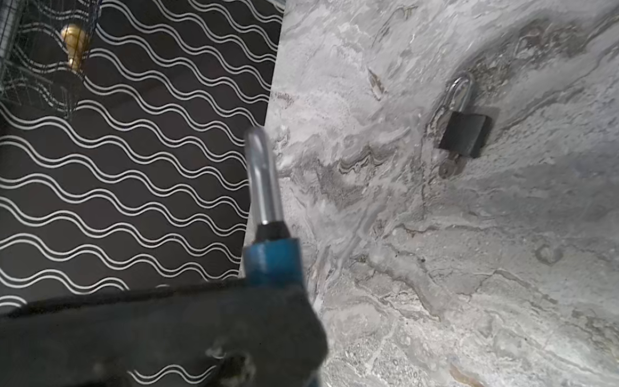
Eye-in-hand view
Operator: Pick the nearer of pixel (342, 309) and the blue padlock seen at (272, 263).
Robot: The blue padlock seen at (272, 263)
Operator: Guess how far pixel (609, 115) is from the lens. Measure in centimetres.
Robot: Around 20.5 centimetres
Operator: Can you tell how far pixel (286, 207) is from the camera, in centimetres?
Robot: Around 50.1 centimetres
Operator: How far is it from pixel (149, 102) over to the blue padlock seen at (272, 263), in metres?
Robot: Around 0.614 metres
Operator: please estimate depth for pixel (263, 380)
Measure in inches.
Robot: Around 2.5 inches
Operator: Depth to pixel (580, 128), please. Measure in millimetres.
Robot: Around 215 millimetres
